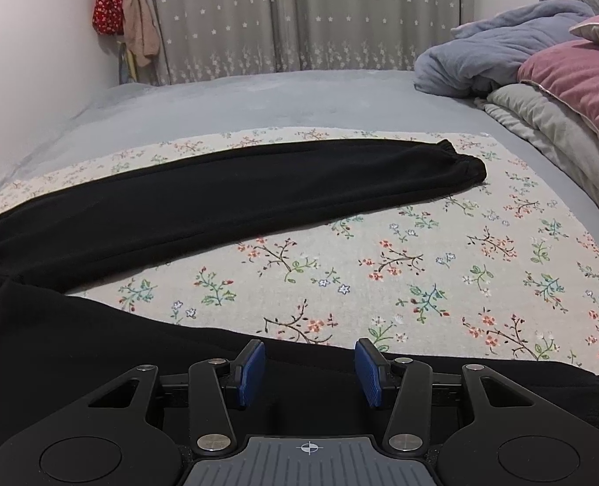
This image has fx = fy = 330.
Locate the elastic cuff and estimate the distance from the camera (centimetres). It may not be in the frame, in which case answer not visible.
(464,162), 37.3 centimeters
